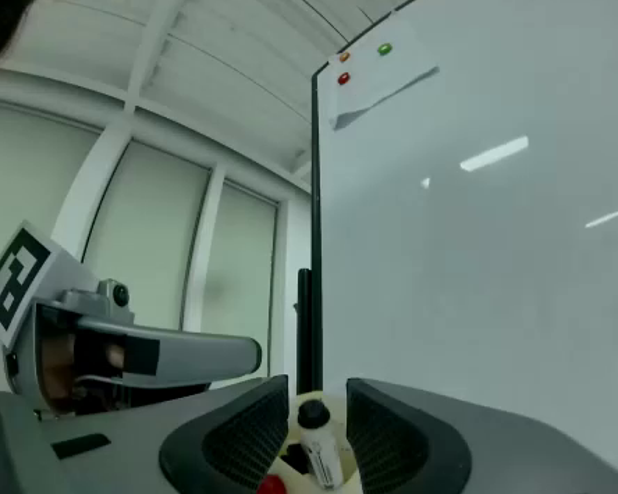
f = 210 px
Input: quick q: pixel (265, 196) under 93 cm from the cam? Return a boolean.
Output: False
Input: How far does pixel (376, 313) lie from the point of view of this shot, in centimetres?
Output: 20 cm.
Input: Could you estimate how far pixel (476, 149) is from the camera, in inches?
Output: 6 in.
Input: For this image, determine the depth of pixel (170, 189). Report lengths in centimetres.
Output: 151 cm.
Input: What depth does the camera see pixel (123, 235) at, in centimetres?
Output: 121 cm.
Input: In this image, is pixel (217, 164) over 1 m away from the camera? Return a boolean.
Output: True
